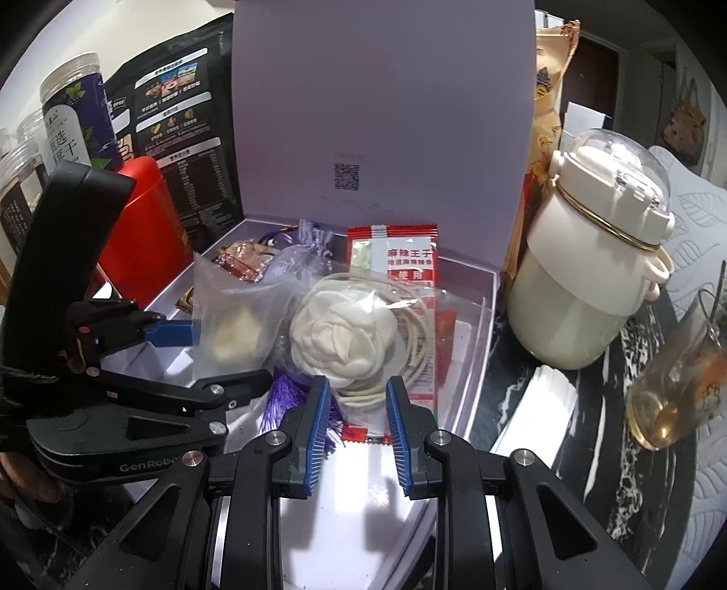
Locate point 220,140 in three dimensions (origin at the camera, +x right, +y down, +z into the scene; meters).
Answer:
(-0.127, -0.158, 0.202)

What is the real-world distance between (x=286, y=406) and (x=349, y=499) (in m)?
0.066

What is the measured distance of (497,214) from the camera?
144 millimetres

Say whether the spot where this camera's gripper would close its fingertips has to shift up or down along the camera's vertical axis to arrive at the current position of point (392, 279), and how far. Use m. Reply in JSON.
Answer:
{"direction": "up", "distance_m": 0.054}

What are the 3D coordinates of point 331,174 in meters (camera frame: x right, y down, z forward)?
(-0.017, -0.092, 0.176)

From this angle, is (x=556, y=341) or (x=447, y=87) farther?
(x=556, y=341)

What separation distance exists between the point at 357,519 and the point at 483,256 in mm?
174

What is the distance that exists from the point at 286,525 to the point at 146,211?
0.236 m

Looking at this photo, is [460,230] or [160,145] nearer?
[460,230]

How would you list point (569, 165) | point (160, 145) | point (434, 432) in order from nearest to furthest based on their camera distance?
point (434, 432)
point (569, 165)
point (160, 145)

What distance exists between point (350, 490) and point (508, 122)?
220 mm

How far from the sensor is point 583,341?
137mm

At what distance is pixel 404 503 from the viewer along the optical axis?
0.127 m

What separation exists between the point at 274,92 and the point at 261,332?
0.170 metres

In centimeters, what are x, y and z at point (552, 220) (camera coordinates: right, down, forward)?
(11.2, -5.1, 12.7)

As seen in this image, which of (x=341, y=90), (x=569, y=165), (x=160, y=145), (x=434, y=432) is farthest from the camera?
(x=160, y=145)

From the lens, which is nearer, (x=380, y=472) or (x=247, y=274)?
(x=380, y=472)

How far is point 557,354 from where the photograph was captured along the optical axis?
0.154 m

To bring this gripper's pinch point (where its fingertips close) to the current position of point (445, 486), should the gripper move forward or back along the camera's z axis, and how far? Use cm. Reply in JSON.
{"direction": "back", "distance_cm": 7.2}

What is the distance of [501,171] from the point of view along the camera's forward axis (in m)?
0.128

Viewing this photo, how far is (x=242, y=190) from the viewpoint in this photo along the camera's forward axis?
21.9 cm

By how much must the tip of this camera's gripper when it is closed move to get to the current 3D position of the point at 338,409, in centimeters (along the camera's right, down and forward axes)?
(-1.2, 2.1, 2.4)

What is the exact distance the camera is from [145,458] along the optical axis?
6.5cm

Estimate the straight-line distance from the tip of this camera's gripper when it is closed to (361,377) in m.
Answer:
0.015

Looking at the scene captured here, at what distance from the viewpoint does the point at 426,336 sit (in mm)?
153

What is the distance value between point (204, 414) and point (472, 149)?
18.9cm

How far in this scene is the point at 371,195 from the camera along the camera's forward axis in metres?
0.173
